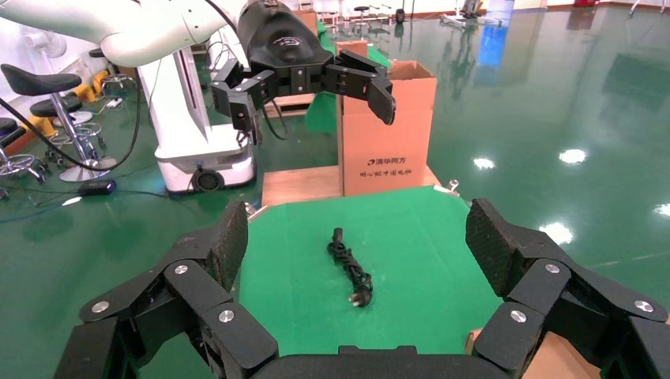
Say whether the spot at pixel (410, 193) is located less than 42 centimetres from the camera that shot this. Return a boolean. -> false
